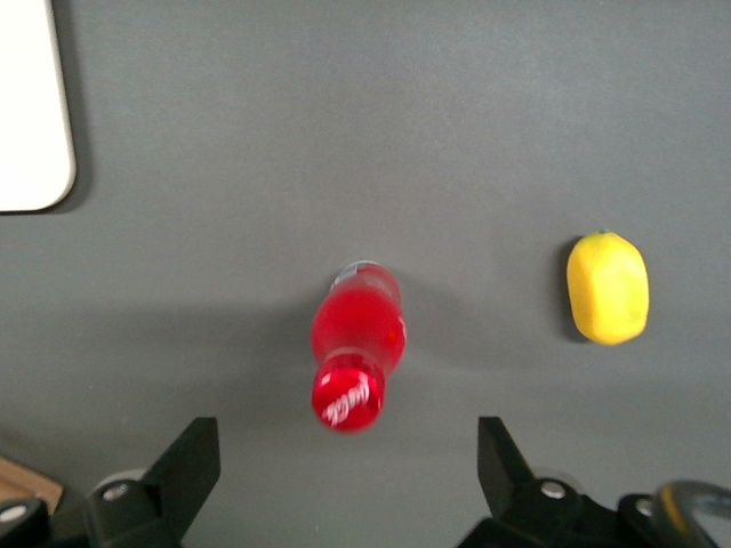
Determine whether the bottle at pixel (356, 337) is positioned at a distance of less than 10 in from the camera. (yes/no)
Yes.
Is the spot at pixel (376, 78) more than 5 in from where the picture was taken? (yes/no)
Yes.
